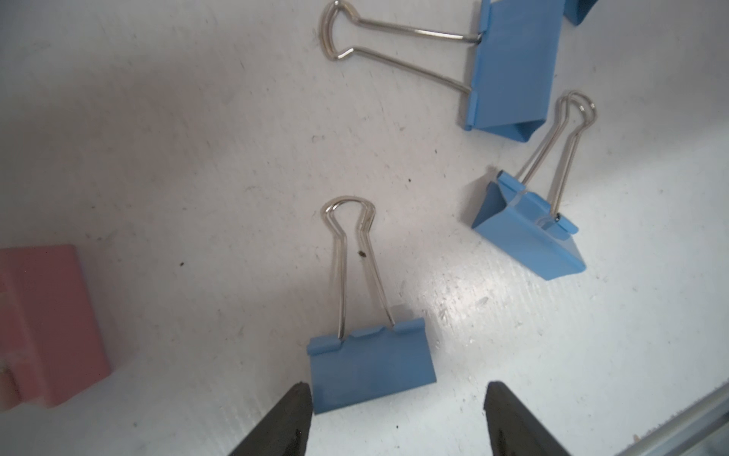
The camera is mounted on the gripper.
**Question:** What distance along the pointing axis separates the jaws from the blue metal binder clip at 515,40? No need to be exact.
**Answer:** about 3 inches

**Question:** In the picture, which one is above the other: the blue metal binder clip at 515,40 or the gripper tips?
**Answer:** the blue metal binder clip at 515,40

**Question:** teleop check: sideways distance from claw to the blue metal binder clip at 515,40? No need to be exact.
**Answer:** right: 2 inches

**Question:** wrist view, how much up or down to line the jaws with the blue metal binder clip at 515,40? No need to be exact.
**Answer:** up: 4 inches

